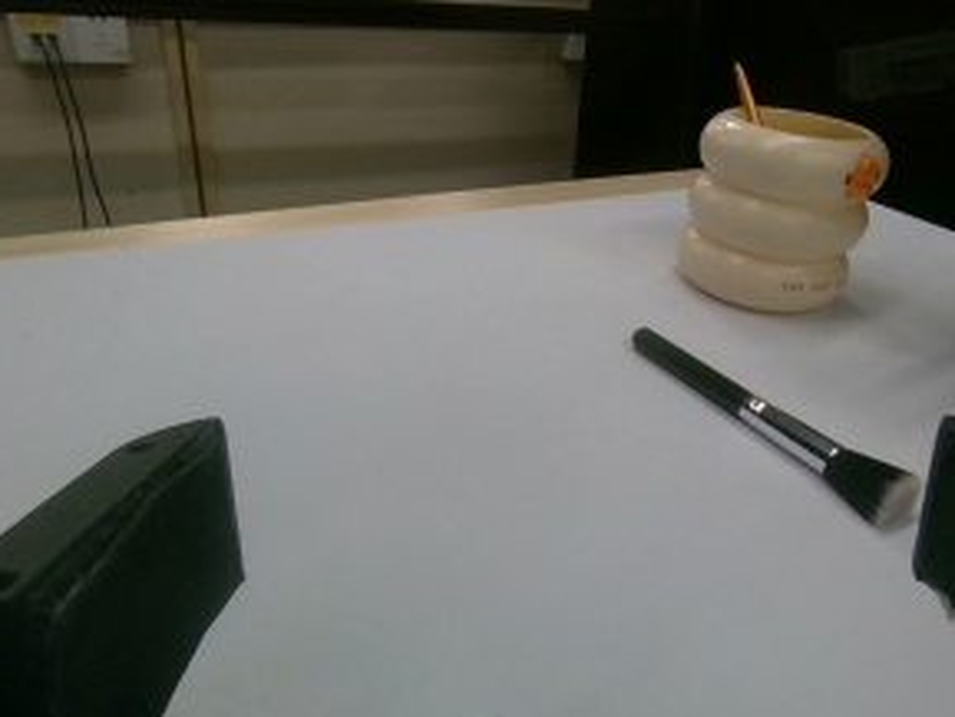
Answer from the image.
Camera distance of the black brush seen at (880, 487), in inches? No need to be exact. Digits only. 10
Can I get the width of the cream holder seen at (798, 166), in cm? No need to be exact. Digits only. 9
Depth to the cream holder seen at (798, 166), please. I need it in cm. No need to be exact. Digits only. 37
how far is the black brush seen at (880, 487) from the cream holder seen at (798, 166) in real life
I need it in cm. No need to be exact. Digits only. 18
